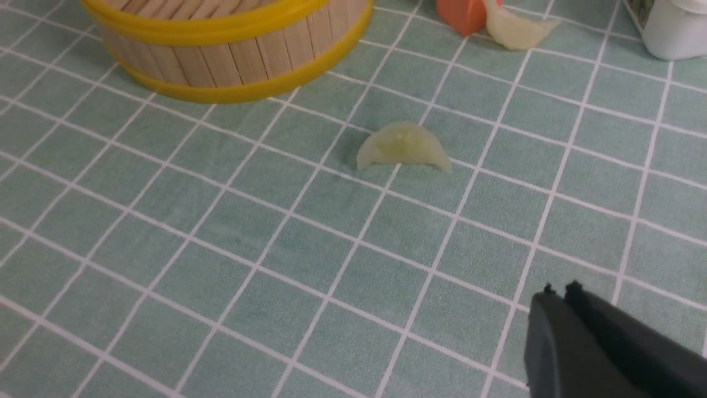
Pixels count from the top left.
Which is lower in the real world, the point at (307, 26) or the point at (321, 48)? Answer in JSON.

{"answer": "point at (321, 48)"}

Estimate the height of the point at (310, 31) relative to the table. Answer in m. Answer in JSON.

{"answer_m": 0.040}

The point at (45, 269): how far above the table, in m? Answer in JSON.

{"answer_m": 0.000}

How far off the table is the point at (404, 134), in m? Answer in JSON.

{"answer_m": 0.027}

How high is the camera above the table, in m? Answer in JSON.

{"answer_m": 0.272}

